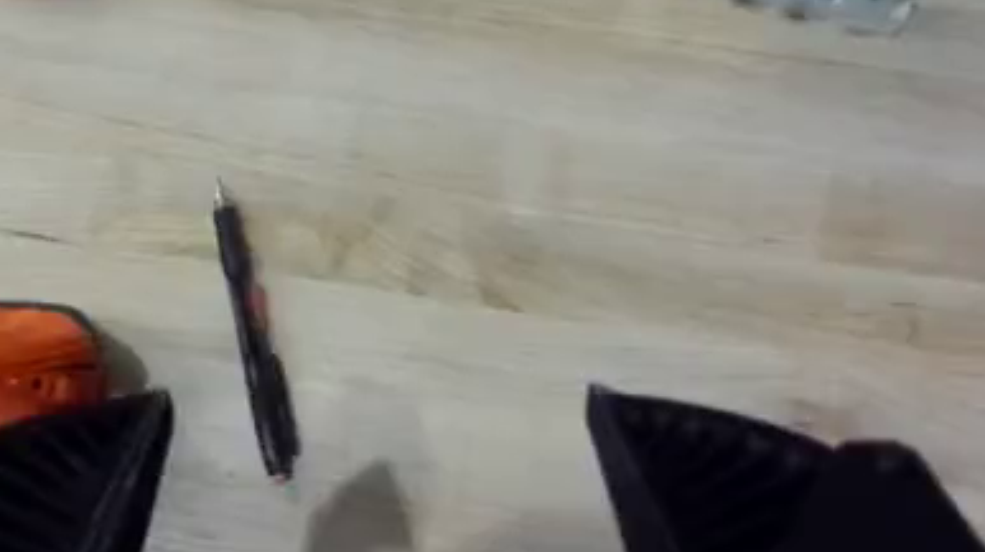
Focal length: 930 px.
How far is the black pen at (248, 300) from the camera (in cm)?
44.8
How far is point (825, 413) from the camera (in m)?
0.401
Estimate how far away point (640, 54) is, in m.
0.448
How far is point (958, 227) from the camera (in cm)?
41.7
